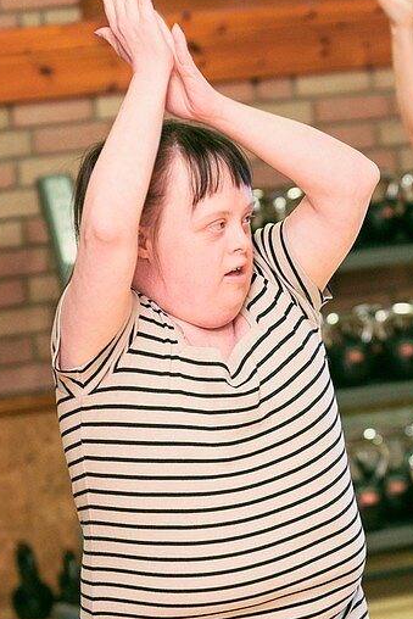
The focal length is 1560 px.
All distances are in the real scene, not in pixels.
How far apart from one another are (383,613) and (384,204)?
1330 mm

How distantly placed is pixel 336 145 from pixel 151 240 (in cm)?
26

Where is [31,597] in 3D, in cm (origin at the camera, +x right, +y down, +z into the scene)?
(-56, 91, 491)

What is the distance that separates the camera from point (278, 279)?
6.25ft

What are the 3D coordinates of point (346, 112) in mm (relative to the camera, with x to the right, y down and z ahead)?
(492, -691, 5484)

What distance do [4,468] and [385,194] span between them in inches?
62.4

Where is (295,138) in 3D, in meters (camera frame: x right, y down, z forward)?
(0.11, -0.20, 1.85)

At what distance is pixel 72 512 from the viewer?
209 inches

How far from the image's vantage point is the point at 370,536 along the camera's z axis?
4710mm

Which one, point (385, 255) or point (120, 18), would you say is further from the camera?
point (385, 255)

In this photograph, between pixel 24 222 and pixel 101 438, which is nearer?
pixel 101 438

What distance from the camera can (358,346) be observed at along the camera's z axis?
16.0 ft

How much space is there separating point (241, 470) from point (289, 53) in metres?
3.84

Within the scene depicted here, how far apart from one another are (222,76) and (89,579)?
3.71 meters

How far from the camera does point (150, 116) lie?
5.64 feet

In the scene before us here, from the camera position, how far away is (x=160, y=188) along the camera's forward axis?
179 cm

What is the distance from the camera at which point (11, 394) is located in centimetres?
526

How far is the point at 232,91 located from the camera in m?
5.39

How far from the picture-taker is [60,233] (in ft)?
16.0

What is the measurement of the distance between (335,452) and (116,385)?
276 millimetres
